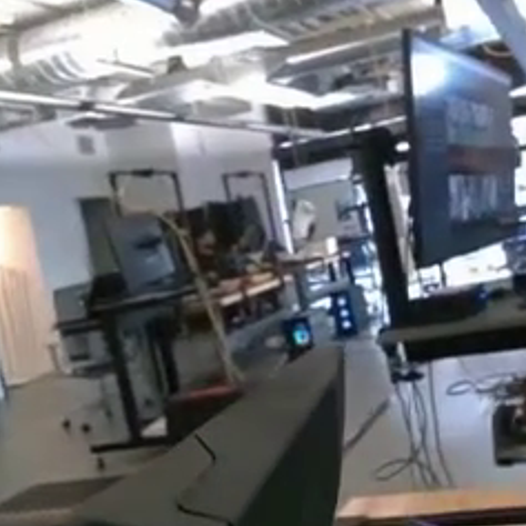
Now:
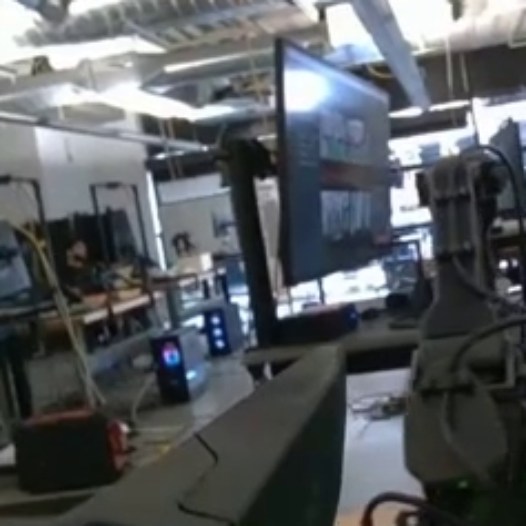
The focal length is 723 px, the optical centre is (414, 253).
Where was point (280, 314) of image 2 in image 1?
[411, 294]
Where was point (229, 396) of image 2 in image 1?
[356, 374]
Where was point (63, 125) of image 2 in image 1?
[196, 119]
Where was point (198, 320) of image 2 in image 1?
[326, 302]
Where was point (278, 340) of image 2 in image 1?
[410, 320]
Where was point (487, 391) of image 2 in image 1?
moved
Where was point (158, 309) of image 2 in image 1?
[288, 292]
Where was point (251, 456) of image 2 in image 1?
on the gripper
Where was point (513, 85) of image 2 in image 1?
out of view
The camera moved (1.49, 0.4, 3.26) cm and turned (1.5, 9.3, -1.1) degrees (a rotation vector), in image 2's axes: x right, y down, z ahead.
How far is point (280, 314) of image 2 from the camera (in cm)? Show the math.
In image 1: (411, 294)
Lens distortion: small
Corrected for the turn = (411, 294) rotated by (-1.5, -9.3, 1.1) degrees = (291, 313)
Disparity in x = 291 − 280 = 11 px
Pixels from centre = 291 − 414 = -123 px
Depth = (focal length × move right − pixels from centre × move ahead) / disparity = (723 × 1.49 − (-123) × 3.26) / 11 = (1077.27 − (-400.98)) / 11 = 1478.25 / 11 = 134.4 cm
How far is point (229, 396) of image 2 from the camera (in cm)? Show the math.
In image 1: (356, 374)
Lens distortion: small
Corrected for the turn = (356, 374) rotated by (-1.5, -9.3, 1.1) degrees = (232, 395)
Disparity in x = 232 − 229 = 3 px, too small to triangulate
Depth ≈ 483.6 cm
